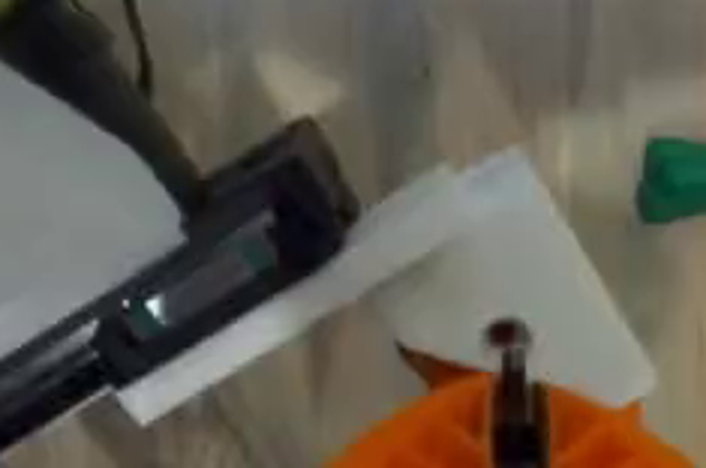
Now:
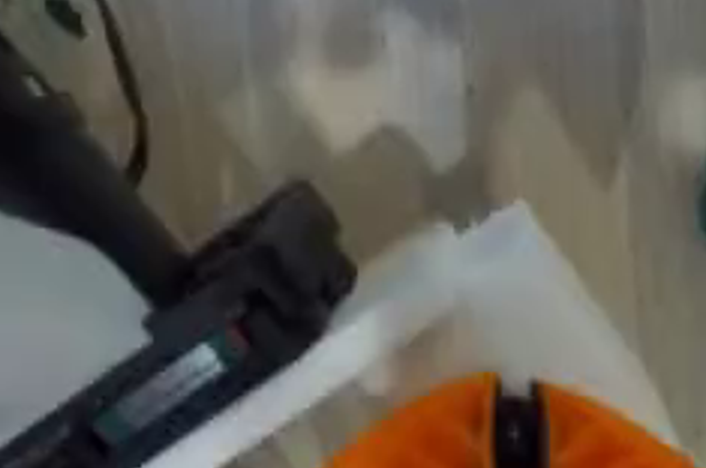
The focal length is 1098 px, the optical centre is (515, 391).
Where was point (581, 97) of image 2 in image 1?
[531, 85]
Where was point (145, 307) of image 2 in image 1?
[178, 213]
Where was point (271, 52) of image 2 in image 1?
[238, 23]
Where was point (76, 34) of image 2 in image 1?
out of view
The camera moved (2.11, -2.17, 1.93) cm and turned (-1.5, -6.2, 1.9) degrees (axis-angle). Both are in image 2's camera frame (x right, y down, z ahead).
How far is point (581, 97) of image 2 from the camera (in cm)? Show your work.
Same point in image 1: (531, 85)
Lens distortion: small
Without the rotation = (531, 85) rotated by (1.5, 6.2, -1.9) degrees = (640, 49)
Shift in x = 640 − 581 = 59 px
Pixels from centre = 640 − 515 = 125 px
Depth = (focal length × move right − pixels from centre × move ahead) / shift = (1098 × 2.11 − 125 × 1.93) / 59 = (2316.78 − 241.25) / 59 = 2075.53 / 59 = 35.2 cm
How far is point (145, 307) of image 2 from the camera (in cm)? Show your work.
Same point in image 1: (178, 213)
Lens distortion: small
Without the rotation = (178, 213) rotated by (1.5, 6.2, -1.9) degrees = (297, 198)
Shift in x = 297 − 145 = 152 px
Pixels from centre = 297 − 515 = -218 px
Depth = (focal length × move right − pixels from centre × move ahead) / shift = (1098 × 2.11 − (-218) × 1.93) / 152 = (2316.78 − (-420.74)) / 152 = 2737.52 / 152 = 18.0 cm
